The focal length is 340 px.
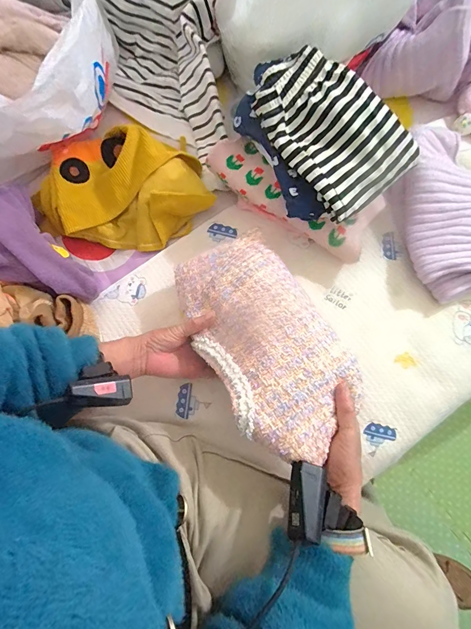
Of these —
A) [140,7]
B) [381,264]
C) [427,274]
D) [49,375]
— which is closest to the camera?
[49,375]

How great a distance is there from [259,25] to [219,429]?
592 mm

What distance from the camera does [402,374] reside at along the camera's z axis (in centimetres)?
51.7

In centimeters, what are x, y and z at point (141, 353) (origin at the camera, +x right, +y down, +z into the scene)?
(-12.4, 5.1, 44.3)

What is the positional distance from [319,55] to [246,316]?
35.8cm

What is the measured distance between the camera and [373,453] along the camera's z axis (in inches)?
20.14

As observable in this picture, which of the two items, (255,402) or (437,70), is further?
(437,70)

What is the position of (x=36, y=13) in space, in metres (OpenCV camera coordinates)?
(-0.311, -0.469, 0.525)

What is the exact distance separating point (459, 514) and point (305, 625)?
0.839m

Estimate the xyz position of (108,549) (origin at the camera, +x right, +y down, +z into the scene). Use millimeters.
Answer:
(-78, 144, 206)

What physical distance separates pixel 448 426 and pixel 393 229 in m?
0.709

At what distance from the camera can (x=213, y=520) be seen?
373 millimetres

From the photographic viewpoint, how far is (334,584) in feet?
1.053

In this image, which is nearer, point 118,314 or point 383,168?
point 383,168

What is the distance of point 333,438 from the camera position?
38.1 cm

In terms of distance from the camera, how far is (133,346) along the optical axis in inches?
17.36

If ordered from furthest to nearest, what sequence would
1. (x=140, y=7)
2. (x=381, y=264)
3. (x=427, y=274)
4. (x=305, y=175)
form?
(x=140, y=7) → (x=381, y=264) → (x=427, y=274) → (x=305, y=175)

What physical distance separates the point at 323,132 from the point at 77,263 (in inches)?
16.06

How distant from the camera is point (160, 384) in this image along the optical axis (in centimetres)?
50.5

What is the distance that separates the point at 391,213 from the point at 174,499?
0.528 meters

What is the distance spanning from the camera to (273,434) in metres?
0.356

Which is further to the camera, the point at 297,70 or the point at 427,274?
the point at 427,274

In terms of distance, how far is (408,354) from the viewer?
51.9 centimetres
